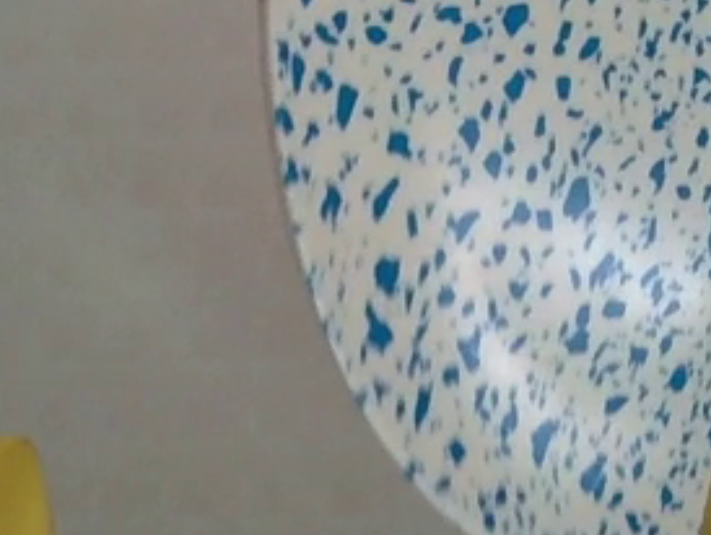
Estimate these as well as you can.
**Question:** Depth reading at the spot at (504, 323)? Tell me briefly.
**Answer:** Roughly 7.3 inches.

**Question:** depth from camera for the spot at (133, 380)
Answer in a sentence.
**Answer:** That's 26.4 inches.

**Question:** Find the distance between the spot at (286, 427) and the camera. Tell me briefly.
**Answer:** 26.0 inches from the camera.

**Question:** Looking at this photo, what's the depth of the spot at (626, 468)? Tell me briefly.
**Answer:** About 8.5 inches from the camera.

